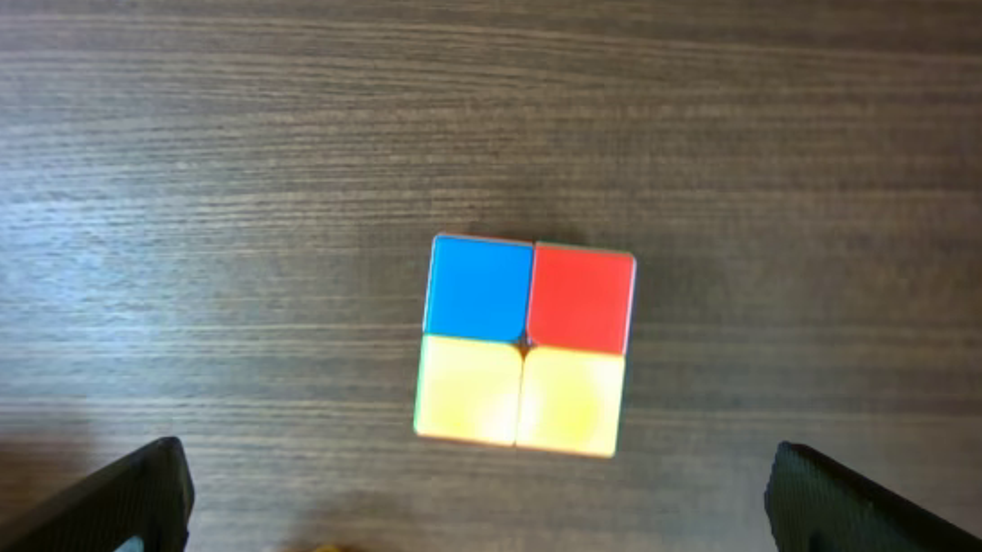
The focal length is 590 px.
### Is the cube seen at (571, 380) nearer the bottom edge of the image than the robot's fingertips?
no

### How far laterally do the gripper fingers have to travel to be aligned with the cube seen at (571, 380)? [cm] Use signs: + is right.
2.1

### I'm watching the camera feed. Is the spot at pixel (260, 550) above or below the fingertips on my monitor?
below

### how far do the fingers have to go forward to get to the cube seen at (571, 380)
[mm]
47

